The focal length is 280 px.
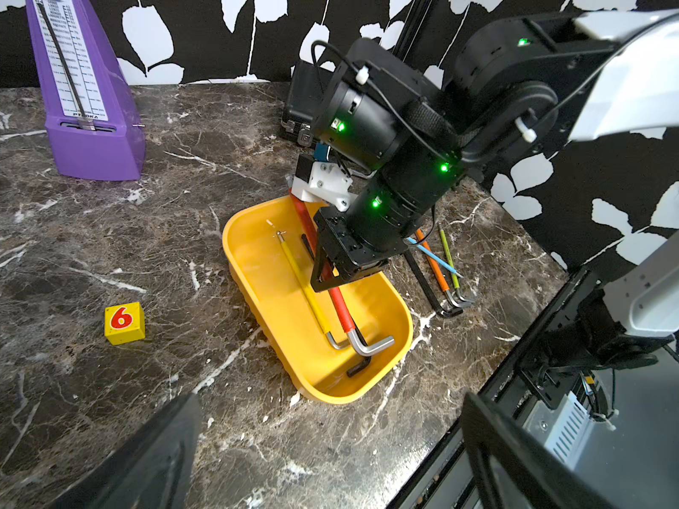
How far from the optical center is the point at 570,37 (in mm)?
167

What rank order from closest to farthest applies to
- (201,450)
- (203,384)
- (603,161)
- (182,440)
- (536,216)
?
1. (182,440)
2. (201,450)
3. (203,384)
4. (603,161)
5. (536,216)

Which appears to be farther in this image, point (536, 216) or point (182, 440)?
point (536, 216)

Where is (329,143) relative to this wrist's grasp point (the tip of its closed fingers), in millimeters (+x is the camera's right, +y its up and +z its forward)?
(-6, 123, 106)

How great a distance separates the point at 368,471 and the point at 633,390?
0.50 meters

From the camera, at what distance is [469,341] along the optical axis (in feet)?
1.46

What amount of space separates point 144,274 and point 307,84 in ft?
1.45

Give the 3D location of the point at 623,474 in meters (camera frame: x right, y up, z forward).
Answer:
(0.388, -0.281, 0.404)

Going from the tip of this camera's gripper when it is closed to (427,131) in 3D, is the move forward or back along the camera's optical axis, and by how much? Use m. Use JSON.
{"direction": "forward", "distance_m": 0.095}

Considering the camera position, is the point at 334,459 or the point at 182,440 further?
the point at 334,459

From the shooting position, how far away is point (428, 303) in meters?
0.46

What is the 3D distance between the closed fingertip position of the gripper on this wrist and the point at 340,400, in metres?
0.21

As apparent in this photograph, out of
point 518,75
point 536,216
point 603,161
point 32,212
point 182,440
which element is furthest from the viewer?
point 536,216

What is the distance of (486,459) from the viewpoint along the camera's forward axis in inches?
3.44

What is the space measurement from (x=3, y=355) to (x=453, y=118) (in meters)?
0.43

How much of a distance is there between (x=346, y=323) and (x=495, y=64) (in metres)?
0.26

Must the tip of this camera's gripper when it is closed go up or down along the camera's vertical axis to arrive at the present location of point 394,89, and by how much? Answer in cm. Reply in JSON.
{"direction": "up", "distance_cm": 14.8}

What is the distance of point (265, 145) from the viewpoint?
53.1 centimetres

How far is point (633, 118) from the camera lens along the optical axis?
188mm

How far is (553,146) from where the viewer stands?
196 millimetres

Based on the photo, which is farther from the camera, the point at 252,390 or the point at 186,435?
the point at 252,390

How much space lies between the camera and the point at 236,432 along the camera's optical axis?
0.29 meters

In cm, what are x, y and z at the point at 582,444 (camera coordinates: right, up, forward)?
(33.7, -24.6, 40.8)

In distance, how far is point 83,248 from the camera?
33.2cm

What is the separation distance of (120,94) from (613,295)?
679 mm

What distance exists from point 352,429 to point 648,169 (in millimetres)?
656

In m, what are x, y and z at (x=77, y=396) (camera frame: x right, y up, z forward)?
(-0.243, -0.123, 0.264)
